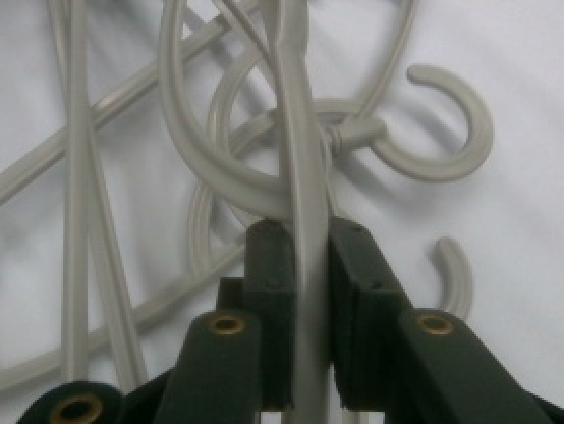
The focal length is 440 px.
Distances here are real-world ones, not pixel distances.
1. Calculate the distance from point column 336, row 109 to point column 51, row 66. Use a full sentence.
The 3D distance between point column 336, row 109 and point column 51, row 66 comes to 15.5 centimeters.
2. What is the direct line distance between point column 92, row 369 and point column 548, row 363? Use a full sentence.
Point column 92, row 369 and point column 548, row 363 are 19.4 centimeters apart.
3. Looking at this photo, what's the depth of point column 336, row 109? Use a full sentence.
Looking through the camera, point column 336, row 109 is about 23.0 centimeters away.
